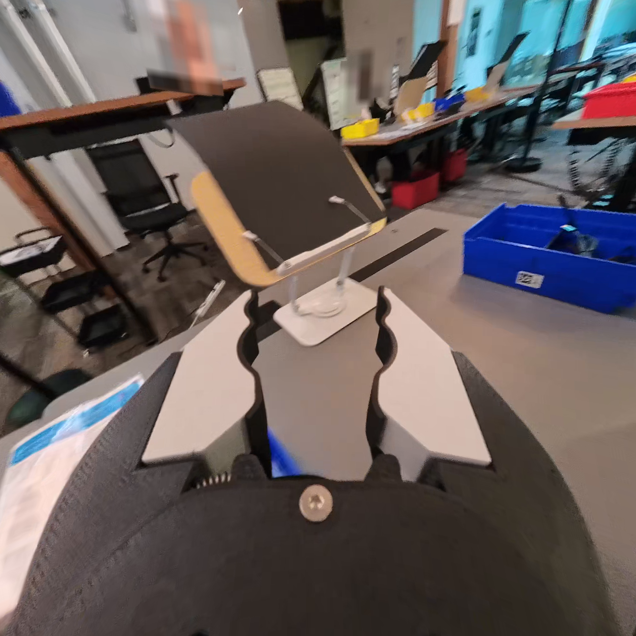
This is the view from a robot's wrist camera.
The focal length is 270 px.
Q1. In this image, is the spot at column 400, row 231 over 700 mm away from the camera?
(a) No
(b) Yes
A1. b

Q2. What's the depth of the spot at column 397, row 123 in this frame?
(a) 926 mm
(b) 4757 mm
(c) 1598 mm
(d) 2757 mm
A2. d

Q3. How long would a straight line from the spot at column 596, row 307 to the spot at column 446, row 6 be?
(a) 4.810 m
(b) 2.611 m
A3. a

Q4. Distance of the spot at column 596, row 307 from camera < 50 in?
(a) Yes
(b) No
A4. a

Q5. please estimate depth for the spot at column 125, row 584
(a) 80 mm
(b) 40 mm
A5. b

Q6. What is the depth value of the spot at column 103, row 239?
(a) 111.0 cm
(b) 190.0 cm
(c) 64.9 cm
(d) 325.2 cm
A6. d

